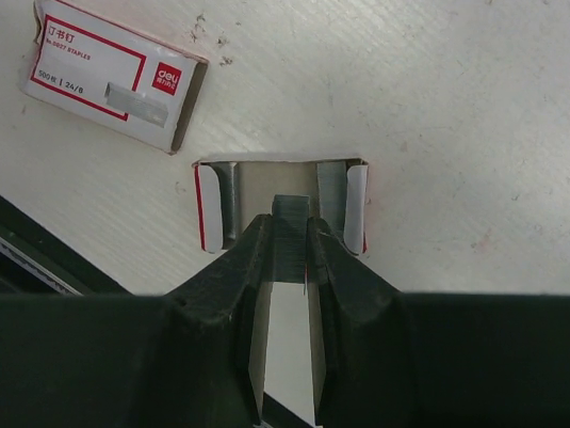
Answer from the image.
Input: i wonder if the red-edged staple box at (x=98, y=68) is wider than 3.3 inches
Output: no
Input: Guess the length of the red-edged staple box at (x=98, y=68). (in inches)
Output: 2.6 inches
